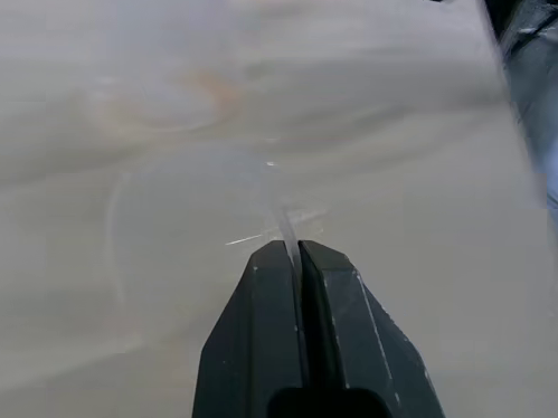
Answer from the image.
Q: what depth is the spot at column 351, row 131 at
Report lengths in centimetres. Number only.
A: 26.3
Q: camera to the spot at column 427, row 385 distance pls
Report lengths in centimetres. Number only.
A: 6.1
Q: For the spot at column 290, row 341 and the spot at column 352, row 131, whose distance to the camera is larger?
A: spot at column 352, row 131
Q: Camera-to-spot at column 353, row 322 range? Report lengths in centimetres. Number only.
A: 6.7
